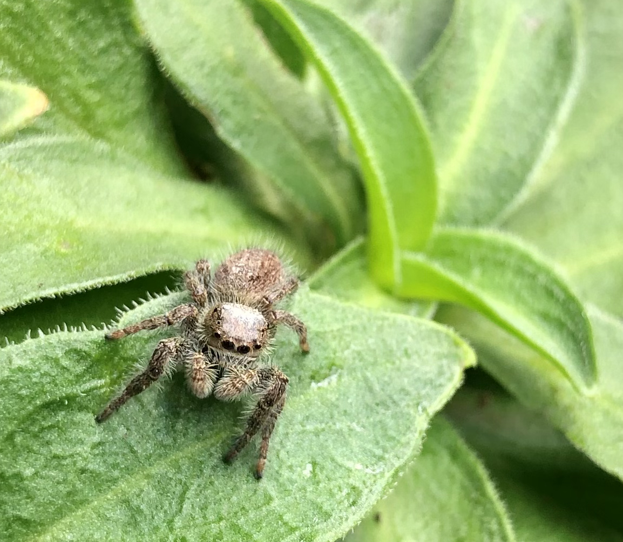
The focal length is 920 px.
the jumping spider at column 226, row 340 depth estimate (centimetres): 5.2
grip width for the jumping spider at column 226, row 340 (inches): 0.5
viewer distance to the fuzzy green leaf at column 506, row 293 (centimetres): 5.5
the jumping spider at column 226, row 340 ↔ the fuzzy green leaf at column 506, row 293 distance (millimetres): 17
